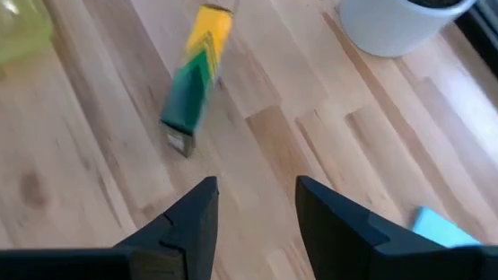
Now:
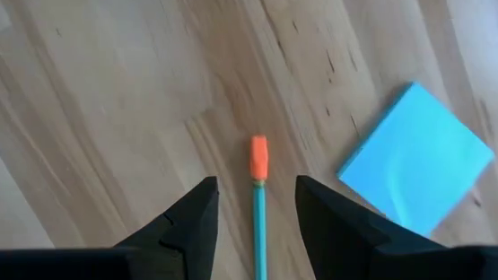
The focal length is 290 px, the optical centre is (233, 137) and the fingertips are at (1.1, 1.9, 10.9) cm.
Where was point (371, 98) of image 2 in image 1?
[400, 218]
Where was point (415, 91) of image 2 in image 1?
[427, 214]
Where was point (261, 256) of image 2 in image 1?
out of view
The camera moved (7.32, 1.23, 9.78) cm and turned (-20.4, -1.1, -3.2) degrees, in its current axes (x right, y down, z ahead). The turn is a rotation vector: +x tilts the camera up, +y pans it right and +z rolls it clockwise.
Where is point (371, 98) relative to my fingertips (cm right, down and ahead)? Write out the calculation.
Match in image 1: (400, 218)
Lens distortion: small
Without the rotation = (400, 218) rotated by (20.4, 1.1, 3.2) degrees = (399, 122)
Shift in x = 399 - 371 = 28 px
Pixels from centre = 399 - 233 = 166 px
Depth = (focal length × move right - pixels from centre × move ahead) / shift = (290 × 7.32 - 166 × 9.78) / 28 = (2122.8 - 1623.48) / 28 = 499.32 / 28 = 17.8 cm
Right of the camera = (x - centre x) × depth / focal length = (371 - 233) × 17.8 / 290 = 8.5 cm
Down from the camera = (y - centre y) × depth / focal length = (98 - 137) × 17.8 / 290 = -2.4 cm
From the fingertips = (right, down, depth) - fingertips = (8.5, -2.4, 17.8) - (1.1, 1.9, 10.9) = (7.4, -4.3, 6.9) cm
Between the fingers? no
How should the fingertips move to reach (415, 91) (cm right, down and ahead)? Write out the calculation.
Match in image 1: (427, 214)
Lens distortion: small
Without the rotation = (427, 214) rotated by (20.4, 1.1, 3.2) degrees = (426, 120)
Shift in y = 120 - 91 = 29 px
Pixels from centre = 120 - 137 = -17 px
Depth = (focal length × move down - pixels from centre × move ahead) / shift = (290 × 1.23 - (-17) × 9.78) / 29 = (356.7 - (-166.26)) / 29 = 522.96 / 29 = 18.0 cm
Right of the camera = (x - centre x) × depth / focal length = (415 - 233) × 18.0 / 290 = 11.3 cm
Down from the camera = (y - centre y) × depth / focal length = (91 - 137) × 18.0 / 290 = -2.9 cm
From the fingertips = (right, down, depth) - fingertips = (11.3, -2.9, 18.0) - (1.1, 1.9, 10.9) = (10.2, -4.8, 7.1) cm
Between the fingers? no
